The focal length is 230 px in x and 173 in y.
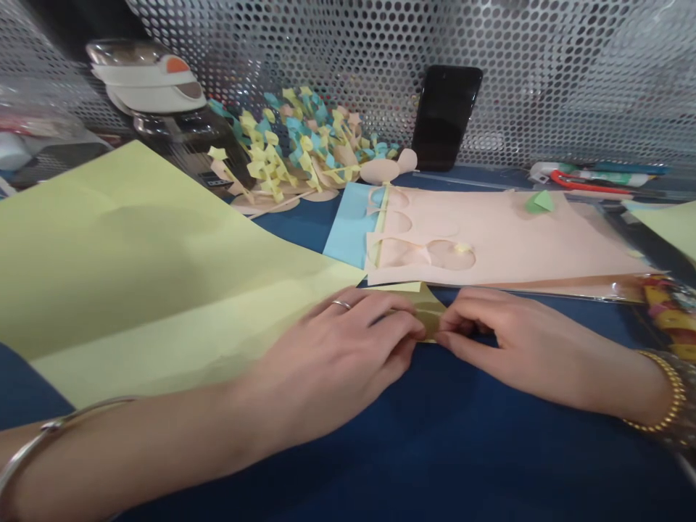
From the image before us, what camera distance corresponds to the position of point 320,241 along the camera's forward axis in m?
0.273

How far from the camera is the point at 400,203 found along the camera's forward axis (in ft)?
1.014

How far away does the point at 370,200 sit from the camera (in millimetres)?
316

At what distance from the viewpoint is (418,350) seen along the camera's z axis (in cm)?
17.4

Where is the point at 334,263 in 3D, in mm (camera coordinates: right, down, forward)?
(-12, 4, 243)

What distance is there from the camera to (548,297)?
19.4 centimetres

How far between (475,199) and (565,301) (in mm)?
211

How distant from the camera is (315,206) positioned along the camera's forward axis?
32.6 centimetres

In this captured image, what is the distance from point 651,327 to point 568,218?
188 mm

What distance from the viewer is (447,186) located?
1.105 ft

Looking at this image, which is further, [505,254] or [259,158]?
[259,158]

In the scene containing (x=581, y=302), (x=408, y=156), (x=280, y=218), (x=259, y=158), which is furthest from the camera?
(x=408, y=156)

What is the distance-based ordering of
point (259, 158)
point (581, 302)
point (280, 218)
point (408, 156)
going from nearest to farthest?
point (581, 302) → point (259, 158) → point (280, 218) → point (408, 156)

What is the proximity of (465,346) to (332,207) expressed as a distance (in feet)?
0.878

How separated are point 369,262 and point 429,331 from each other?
10.5 cm

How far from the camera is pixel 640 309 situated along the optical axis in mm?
180

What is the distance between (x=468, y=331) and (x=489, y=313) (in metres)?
0.049

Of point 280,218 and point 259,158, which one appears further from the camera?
point 280,218

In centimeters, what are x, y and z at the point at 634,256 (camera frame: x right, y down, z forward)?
(33.0, -0.6, 21.6)

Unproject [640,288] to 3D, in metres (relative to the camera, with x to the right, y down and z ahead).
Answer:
(0.296, 0.037, 0.189)

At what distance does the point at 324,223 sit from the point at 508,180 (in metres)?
0.317

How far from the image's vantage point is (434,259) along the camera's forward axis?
0.235 m
